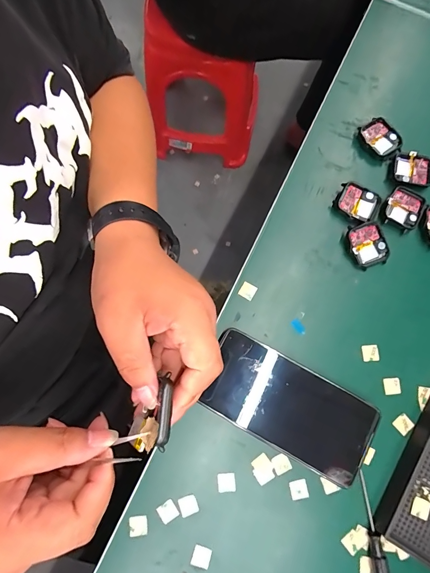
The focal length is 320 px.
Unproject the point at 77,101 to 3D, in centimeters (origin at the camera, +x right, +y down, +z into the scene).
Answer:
(-10.7, -14.4, 25.2)

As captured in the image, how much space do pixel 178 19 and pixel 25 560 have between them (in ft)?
2.754

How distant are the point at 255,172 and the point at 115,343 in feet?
3.524

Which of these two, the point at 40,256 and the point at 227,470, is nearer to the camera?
the point at 40,256

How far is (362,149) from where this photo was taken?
0.368m

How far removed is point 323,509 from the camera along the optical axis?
29.5cm

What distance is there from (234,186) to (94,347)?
910mm

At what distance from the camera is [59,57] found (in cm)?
23.0

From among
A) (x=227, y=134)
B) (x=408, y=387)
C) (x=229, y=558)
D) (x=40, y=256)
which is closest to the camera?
(x=40, y=256)

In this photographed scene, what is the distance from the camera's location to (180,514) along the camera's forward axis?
11.52 inches

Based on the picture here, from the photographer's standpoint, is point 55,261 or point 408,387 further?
point 408,387

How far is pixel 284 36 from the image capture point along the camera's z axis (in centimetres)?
58.1

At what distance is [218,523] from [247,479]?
4.6 centimetres

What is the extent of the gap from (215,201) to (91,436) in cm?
104.2

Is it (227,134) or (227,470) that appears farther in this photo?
(227,134)

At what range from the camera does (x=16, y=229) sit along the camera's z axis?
9.29 inches

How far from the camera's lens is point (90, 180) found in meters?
0.292

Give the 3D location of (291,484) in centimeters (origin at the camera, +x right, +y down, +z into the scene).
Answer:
(7.1, 18.2, 29.7)

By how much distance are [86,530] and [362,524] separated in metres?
0.247

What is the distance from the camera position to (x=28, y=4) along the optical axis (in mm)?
205

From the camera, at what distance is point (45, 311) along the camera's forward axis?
0.287 metres

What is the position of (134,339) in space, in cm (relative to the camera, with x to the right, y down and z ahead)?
(-5.3, 3.5, 21.2)

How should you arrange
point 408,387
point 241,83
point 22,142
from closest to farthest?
point 22,142 → point 408,387 → point 241,83
